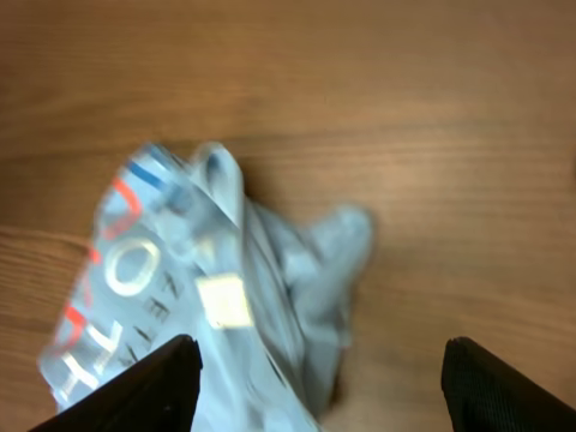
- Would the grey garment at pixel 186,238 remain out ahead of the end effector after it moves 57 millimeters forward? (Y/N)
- Y
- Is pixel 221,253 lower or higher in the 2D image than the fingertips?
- Higher
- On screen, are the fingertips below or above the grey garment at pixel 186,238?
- Below
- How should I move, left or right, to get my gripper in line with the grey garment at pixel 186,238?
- Left
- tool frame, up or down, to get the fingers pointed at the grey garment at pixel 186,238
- Down
